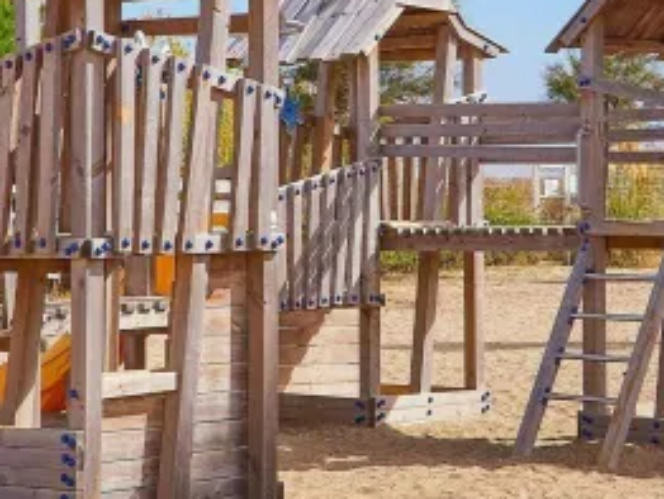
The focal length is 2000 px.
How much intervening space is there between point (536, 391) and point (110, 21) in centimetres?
433

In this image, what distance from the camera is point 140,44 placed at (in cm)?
988

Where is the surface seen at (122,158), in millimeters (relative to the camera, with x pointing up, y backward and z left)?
(440, -9650, 1009)

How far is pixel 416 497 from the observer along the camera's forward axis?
12168 mm

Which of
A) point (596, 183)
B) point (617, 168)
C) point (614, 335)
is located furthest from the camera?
point (617, 168)

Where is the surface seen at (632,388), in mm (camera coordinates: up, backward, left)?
(-963, -13879, -2078)

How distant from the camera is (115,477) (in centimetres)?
1002

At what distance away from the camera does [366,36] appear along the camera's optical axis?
16.1 m

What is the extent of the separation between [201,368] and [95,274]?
102 cm

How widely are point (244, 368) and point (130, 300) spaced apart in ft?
7.07

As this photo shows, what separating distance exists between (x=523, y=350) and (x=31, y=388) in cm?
1211

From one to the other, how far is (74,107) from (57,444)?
161cm

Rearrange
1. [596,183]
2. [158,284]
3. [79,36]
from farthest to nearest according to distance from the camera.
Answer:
[158,284], [596,183], [79,36]

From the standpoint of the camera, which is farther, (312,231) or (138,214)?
(312,231)

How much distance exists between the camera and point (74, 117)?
9618 mm

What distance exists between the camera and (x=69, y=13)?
11.8 metres

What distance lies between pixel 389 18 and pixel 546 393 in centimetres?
373

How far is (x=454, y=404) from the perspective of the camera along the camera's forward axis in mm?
16859

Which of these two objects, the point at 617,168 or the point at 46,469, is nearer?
the point at 46,469

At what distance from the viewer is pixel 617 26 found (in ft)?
51.2

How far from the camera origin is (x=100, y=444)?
9.78 metres

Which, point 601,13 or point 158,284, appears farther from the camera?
point 158,284

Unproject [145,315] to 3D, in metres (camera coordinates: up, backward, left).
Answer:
(-0.42, -12.75, 1.18)
